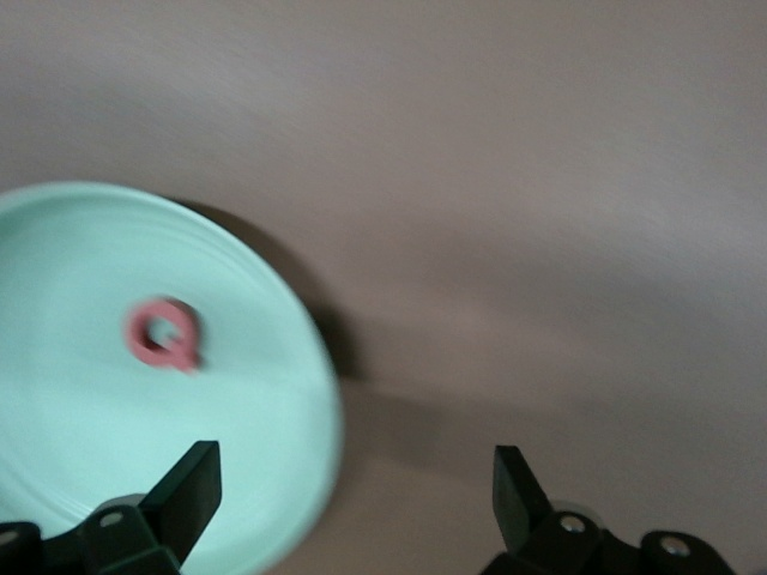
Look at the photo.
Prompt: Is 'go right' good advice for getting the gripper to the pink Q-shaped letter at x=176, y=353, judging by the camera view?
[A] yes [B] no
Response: [B] no

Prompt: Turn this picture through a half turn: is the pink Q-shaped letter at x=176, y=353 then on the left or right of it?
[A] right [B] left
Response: [A] right

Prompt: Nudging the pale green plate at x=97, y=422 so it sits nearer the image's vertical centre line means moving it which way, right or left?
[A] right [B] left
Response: [A] right

